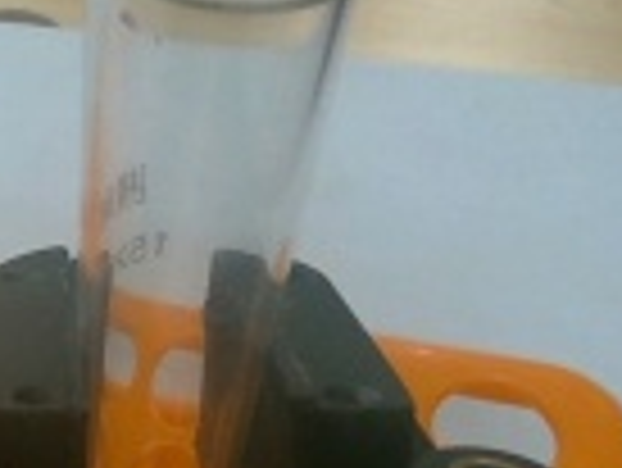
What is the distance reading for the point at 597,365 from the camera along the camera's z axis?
233mm

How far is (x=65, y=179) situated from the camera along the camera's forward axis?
26.4cm

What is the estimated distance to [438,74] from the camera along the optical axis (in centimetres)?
31.5

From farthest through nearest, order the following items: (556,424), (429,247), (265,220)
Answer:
1. (429,247)
2. (556,424)
3. (265,220)

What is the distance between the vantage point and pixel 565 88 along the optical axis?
31.4 cm

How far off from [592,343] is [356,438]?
16.9cm

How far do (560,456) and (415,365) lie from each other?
0.03 metres

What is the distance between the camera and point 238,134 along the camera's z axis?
68mm

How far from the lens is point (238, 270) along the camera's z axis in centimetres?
7.5

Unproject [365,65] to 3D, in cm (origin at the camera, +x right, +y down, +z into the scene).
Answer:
(1.4, -5.0, 31.6)

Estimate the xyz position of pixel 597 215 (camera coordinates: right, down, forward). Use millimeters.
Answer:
(69, -3, 272)

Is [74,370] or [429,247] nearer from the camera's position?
[74,370]

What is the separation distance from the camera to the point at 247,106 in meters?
0.07

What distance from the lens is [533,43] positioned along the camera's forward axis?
14.60 inches

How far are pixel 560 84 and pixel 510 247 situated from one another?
2.97 inches

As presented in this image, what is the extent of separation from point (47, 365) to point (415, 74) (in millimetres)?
246

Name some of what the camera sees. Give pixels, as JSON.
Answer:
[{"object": "upright clear glass test tube", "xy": [206, 143]}]
